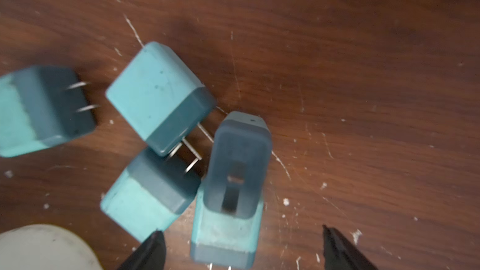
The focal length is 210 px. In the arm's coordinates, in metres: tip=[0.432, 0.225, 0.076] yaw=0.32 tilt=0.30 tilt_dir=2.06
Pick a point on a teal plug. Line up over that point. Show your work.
Teal plug: at (31, 109)
Where the gripper would land: (235, 214)
Gap right in the image ≈ -0.104 m
Gap up in the image ≈ 0.055 m
Image right, in the arm's axes = (cos(yaw), sin(yaw)) = (cos(0.32), sin(0.32)) = (0.949, 0.315)
Image up, in the arm's axes = (-sin(yaw), cos(yaw)) = (-0.315, 0.949)
Move = gap right × image right + gap up × image up = -0.104 × (0.949, 0.315) + 0.055 × (-0.315, 0.949) = (-0.116, 0.019) m
Target = tip + move = (0.432, 0.225) + (-0.116, 0.019) = (0.316, 0.244) m
Distance to move = √((-0.116)² + 0.019²) = 0.118 m
Lined up before moving (within 0.02 m)? 0.118 ≥ 0.02, so no
